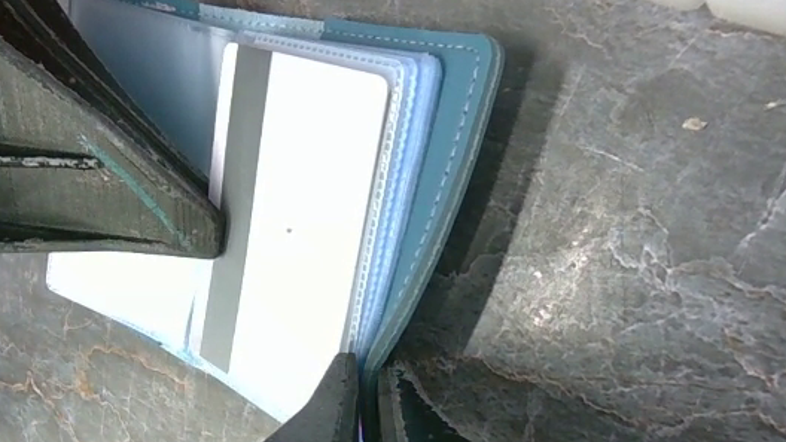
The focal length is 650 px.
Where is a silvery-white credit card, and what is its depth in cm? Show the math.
Pixel: (302, 109)
Endpoints: (254, 402), (309, 60)
Size in the image = √((309 − 254)² + (402 − 60)²) = 346 px
Actual size ≈ 8.8 cm
Distance from the camera = focal length × actual size / size in the image = 650 × 8.8 / 346 = 16.5 cm
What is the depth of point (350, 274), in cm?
14.6
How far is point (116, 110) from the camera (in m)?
0.16
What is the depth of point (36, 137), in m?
0.16
